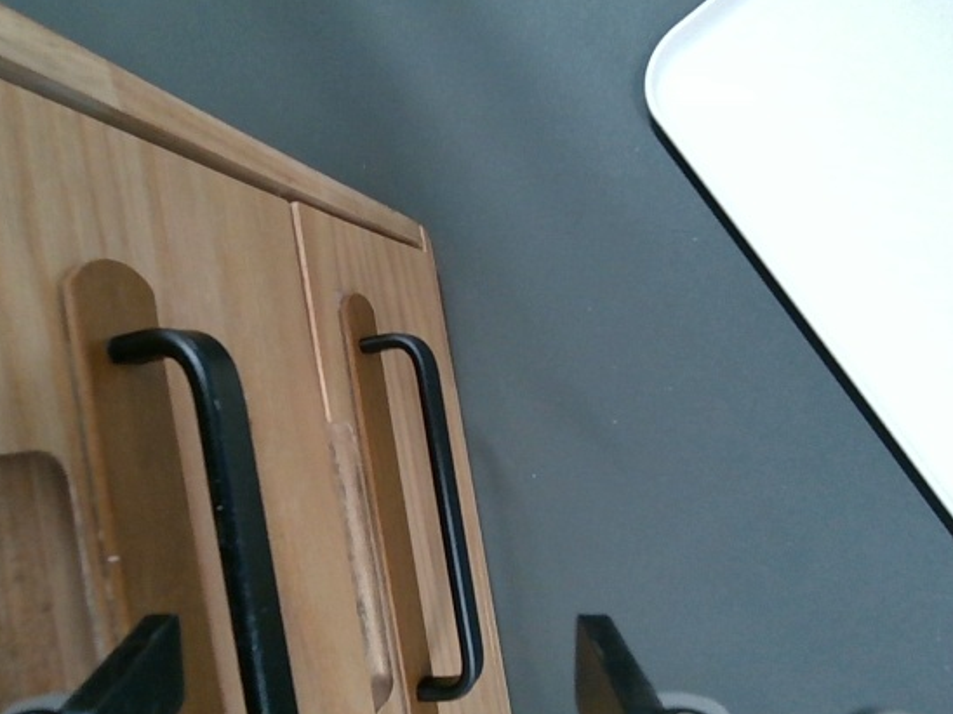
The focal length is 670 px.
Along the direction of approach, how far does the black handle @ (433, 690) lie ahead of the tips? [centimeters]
13.6
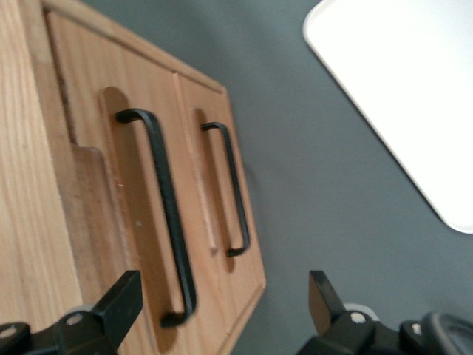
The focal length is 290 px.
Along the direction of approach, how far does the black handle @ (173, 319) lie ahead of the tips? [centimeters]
5.6
